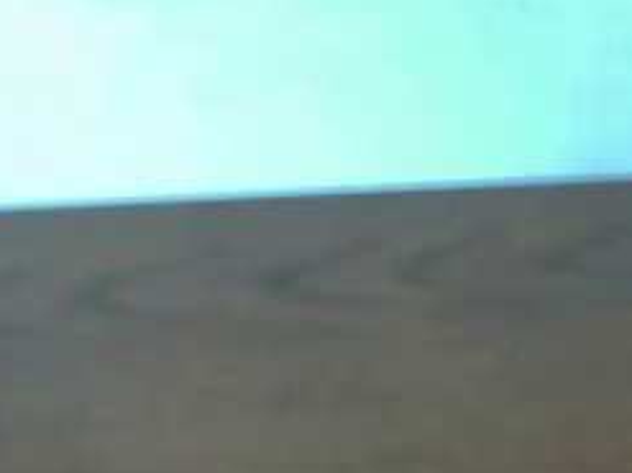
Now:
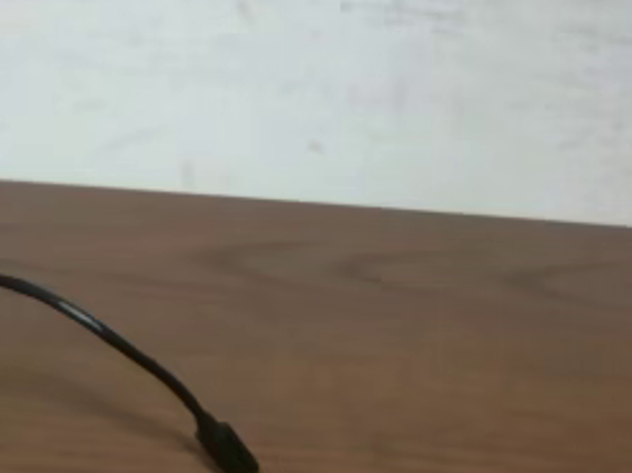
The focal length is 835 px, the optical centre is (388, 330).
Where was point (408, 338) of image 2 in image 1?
[149, 386]
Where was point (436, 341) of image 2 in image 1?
[180, 384]
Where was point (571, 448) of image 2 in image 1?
out of view
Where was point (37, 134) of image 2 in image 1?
out of view
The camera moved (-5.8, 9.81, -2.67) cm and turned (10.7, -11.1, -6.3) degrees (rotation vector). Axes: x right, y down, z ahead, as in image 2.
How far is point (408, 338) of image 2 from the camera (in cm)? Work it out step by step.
Same point in image 1: (149, 386)
Lens distortion: small
Corrected for the turn = (149, 386) rotated by (-10.7, 11.1, 6.3) degrees = (300, 524)
Parallax in y = 524 - 338 = 186 px
Pixels from centre = 524 - 330 = 194 px
Depth = (focal length * move down - pixels from centre * move ahead) / parallax = (835 * 9.81 - 194 * (-2.67)) / 186 = (8191.35 - (-517.98)) / 186 = 8709.33 / 186 = 46.8 cm
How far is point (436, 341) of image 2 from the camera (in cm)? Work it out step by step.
Same point in image 1: (180, 384)
Lens distortion: small
Corrected for the turn = (180, 384) rotated by (-10.7, 11.1, 6.3) degrees = (329, 526)
Parallax in y = 526 - 341 = 185 px
Pixels from centre = 526 - 330 = 196 px
Depth = (focal length * move down - pixels from centre * move ahead) / parallax = (835 * 9.81 - 196 * (-2.67)) / 185 = (8191.35 - (-523.32)) / 185 = 8714.67 / 185 = 47.1 cm
